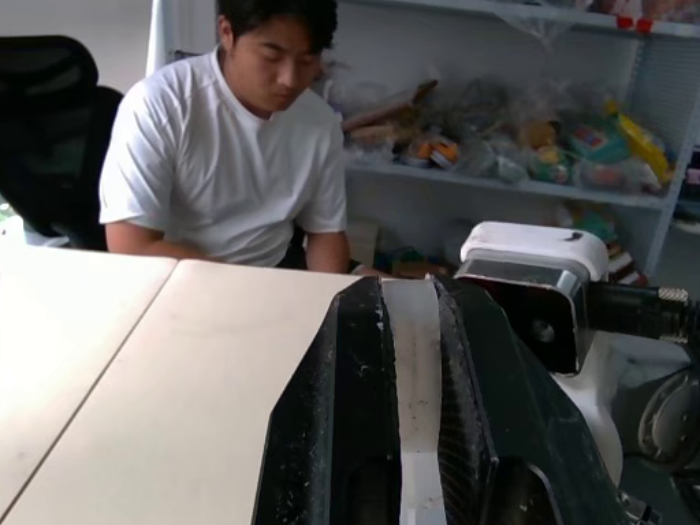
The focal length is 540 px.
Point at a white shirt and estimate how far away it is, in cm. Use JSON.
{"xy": [220, 171], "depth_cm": 98.7}
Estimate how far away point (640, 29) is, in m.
1.434
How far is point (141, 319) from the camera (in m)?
0.559
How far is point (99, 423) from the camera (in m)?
0.414
